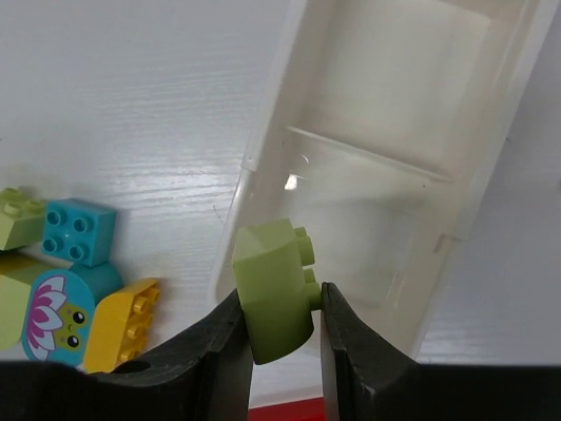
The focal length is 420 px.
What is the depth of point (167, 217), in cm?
24.6
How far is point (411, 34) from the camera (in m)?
0.216
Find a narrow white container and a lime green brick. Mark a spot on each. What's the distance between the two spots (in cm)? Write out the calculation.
Narrow white container: at (397, 85), depth ≈ 22.1 cm
Lime green brick: at (5, 217), depth ≈ 22.2 cm
Offset across the image ≈ 22.3 cm
Depth offset = 22.2 − 22.1 = 0.1 cm
Distance = √(offset across the image² + depth offset²) = √(22.3² + 0.1²) = 22.3 cm
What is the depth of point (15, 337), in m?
0.233
